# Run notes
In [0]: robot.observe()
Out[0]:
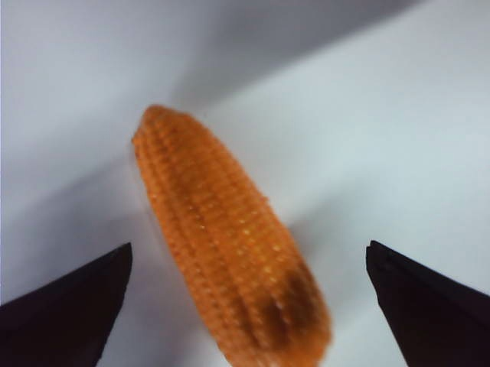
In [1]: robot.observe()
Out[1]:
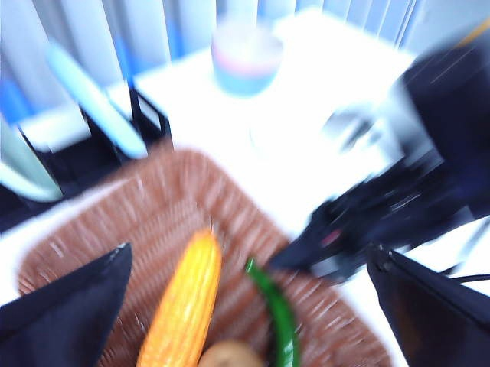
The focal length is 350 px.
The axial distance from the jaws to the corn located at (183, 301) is 12.4 cm.
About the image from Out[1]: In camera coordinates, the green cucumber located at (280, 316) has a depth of 34.9 cm.
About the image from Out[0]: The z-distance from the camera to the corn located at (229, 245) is 14.3 cm.
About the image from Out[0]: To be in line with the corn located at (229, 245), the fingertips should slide 0.8 cm left.
